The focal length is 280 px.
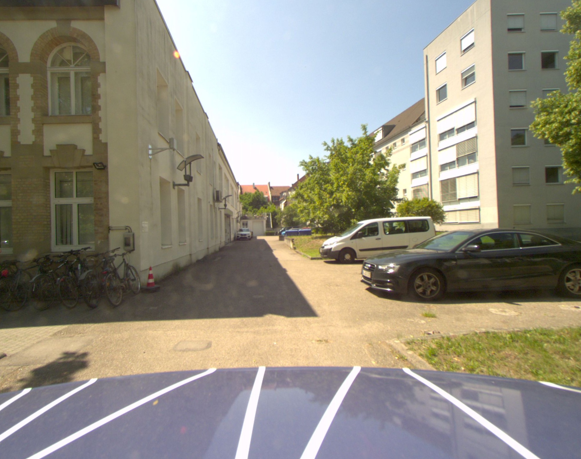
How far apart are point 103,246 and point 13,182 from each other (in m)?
2.84

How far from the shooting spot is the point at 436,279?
227 inches

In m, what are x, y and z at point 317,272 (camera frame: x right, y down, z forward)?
(0.93, 1.60, 10.59)

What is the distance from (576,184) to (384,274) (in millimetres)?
11105

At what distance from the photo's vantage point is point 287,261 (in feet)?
45.8

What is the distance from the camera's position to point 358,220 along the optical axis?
65.2 ft

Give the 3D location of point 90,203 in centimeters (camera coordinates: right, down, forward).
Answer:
(-521, -67, 678)

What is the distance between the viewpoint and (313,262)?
45.5 ft

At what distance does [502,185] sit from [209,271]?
24.5m

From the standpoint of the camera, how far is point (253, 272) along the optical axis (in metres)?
10.8

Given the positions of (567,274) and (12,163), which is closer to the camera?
(567,274)

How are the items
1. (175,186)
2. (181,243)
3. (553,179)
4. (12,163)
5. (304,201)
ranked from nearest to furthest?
(12,163), (175,186), (181,243), (304,201), (553,179)

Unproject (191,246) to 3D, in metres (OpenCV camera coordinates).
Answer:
(-4.51, 0.76, 12.17)

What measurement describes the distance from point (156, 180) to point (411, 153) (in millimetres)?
32293

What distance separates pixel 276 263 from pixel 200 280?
502 centimetres

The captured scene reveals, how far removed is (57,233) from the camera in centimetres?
730

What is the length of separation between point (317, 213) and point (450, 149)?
51.0 ft

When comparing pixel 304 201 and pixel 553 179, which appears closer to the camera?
pixel 304 201

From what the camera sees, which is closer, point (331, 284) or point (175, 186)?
point (331, 284)

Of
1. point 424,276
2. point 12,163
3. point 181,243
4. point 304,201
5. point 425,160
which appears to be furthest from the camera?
point 425,160

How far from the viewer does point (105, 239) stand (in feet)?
22.5

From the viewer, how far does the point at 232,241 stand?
112 feet

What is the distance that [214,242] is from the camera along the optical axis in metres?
19.3
